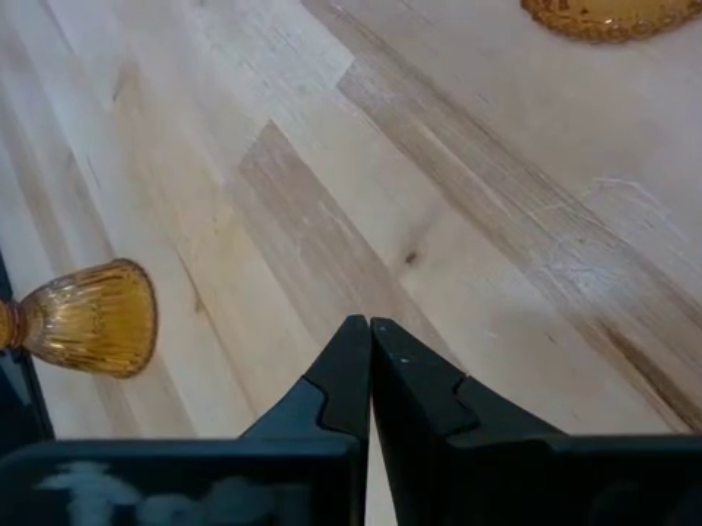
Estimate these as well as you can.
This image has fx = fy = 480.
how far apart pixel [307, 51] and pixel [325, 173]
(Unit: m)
approx. 0.055 m
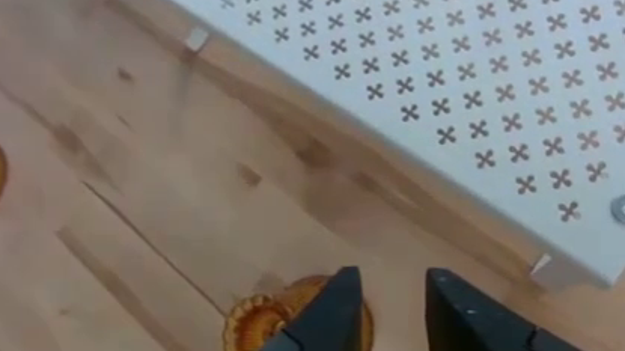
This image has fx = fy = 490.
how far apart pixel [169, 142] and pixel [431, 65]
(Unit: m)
approx. 0.253 m
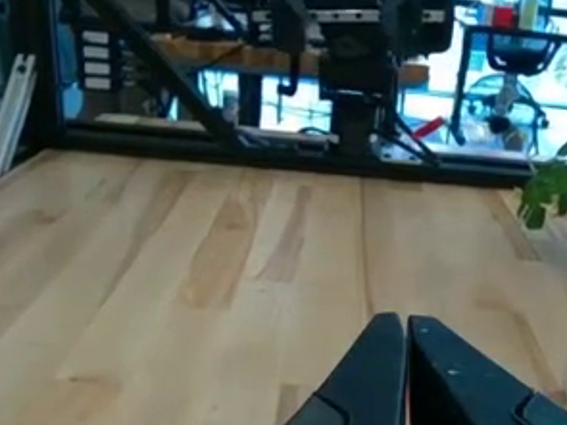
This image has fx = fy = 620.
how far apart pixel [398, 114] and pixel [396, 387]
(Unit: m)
approx. 0.675 m
